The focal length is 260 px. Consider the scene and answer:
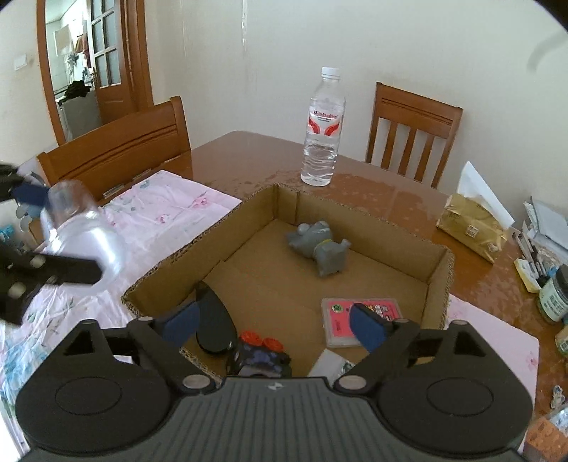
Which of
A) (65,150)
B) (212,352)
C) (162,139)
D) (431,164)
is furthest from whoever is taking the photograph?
(431,164)

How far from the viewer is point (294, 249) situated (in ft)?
1.120

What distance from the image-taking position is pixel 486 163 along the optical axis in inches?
33.11

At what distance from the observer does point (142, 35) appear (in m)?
1.268

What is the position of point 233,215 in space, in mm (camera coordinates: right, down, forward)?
(-49, -33, 302)

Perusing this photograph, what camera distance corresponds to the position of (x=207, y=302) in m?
0.262

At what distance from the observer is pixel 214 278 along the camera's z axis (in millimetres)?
298

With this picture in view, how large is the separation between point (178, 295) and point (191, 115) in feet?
5.605

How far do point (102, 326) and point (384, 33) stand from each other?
1.281m

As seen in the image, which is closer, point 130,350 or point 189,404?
point 189,404

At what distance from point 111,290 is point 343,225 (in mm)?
314

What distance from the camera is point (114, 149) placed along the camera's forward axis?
1.643 feet

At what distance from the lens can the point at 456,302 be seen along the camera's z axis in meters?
0.288

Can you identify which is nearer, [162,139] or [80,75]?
[162,139]

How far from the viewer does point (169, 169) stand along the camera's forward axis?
536mm

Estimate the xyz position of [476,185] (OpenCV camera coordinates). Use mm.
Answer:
(322, -93, 324)

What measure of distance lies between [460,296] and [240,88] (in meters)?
1.462

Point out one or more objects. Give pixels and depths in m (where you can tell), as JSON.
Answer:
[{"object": "cardboard box", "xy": [440, 267], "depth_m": 0.274}, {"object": "white-and-green packet", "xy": [331, 364], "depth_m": 0.184}, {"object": "grey toy animal", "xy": [319, 247], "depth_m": 0.296}, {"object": "water bottle", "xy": [322, 132]}, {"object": "gold tissue pack", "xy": [471, 227], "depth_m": 0.348}, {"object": "pink card deck", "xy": [339, 323], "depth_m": 0.242}]
